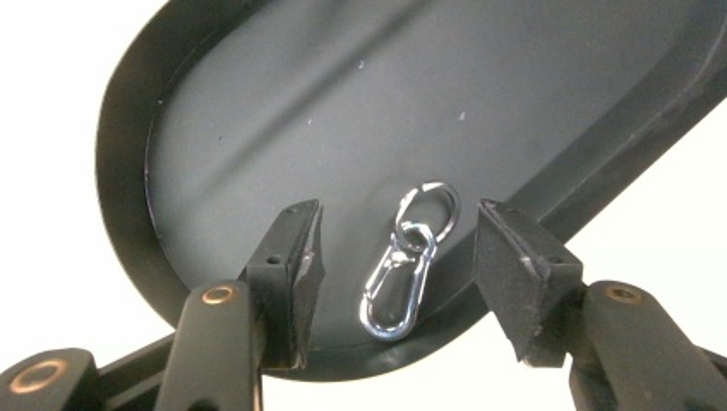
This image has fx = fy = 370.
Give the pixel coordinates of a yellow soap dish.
not in frame
If you measured straight from point column 167, row 247 to point column 443, row 355 with a ruler, what would you get? Roughly is fine. Write numbers in words.
twelve centimetres
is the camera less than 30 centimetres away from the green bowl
not in this picture
Which one's further back, point column 156, row 156 or point column 182, row 353?
point column 156, row 156
Find the silver clasp and give the pixel.
column 403, row 276
